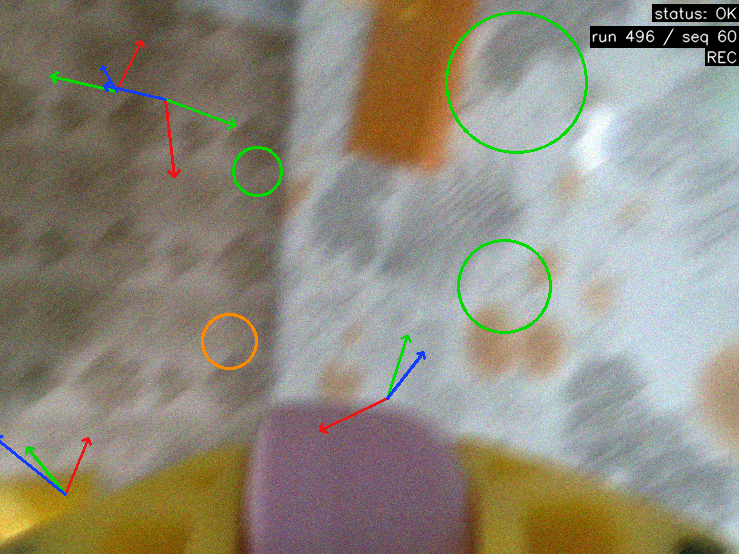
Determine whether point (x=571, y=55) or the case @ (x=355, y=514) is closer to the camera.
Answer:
case @ (x=355, y=514)
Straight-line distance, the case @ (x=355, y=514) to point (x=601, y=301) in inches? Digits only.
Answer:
9.5
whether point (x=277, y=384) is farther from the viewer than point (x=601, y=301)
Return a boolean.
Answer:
True
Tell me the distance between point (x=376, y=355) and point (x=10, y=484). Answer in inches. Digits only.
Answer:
11.8
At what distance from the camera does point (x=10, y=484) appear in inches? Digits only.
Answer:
7.6
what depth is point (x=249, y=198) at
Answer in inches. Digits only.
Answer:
29.3
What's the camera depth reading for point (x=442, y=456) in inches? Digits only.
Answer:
3.0
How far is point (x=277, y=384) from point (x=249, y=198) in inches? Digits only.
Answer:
9.0
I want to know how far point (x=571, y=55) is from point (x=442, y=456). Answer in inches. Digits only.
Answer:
11.2
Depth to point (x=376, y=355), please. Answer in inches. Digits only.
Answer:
18.5
